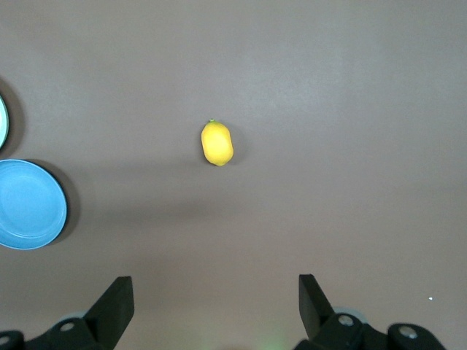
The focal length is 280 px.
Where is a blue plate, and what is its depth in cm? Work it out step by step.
Location: (33, 202)
Edge pixels: (33, 163), (33, 248)
Size in the image = 248 - 163 = 85 px
True size ≈ 18.4 cm
Depth = focal length · true size / size in the image = 280 · 18.4 / 85 = 60.6 cm
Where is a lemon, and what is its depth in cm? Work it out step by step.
Location: (216, 141)
Edge pixels: (211, 120), (222, 165)
Size in the image = √((222 - 211)² + (165 - 120)²) = 46 px
True size ≈ 9.1 cm
Depth = focal length · true size / size in the image = 280 · 9.1 / 46 = 55.4 cm
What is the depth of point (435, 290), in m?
0.652
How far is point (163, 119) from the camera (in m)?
0.582
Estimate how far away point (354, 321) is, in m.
0.102
